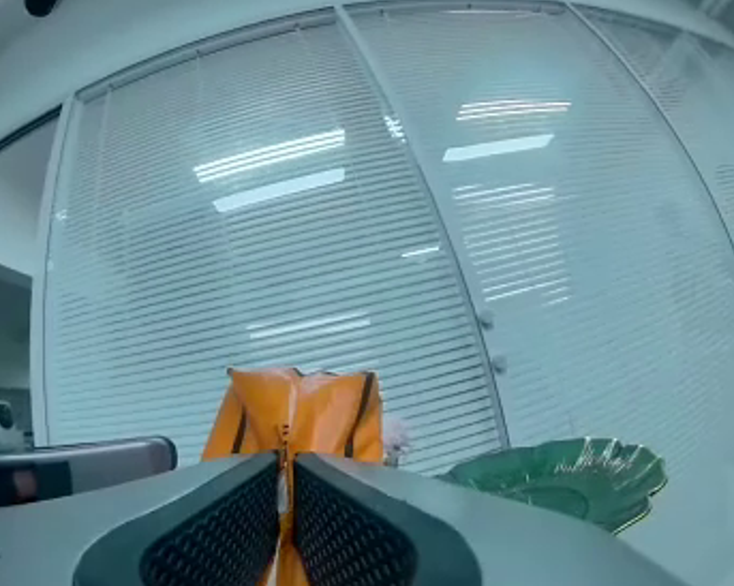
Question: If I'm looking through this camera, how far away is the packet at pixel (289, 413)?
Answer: 118 millimeters

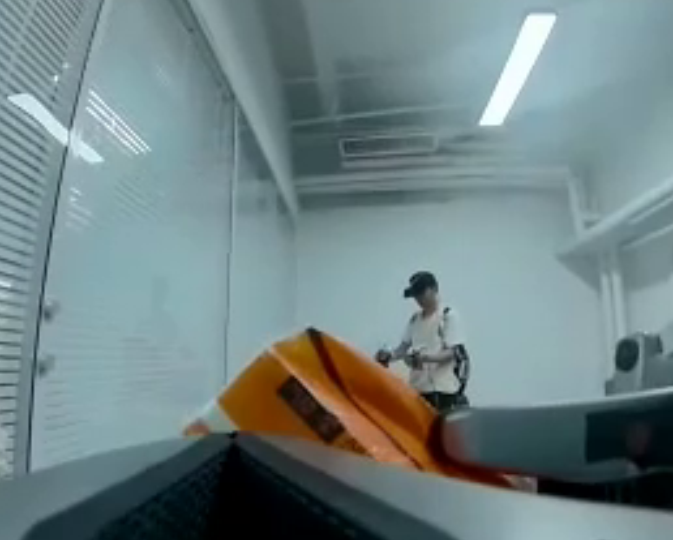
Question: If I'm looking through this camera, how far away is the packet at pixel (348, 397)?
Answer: 176 millimeters

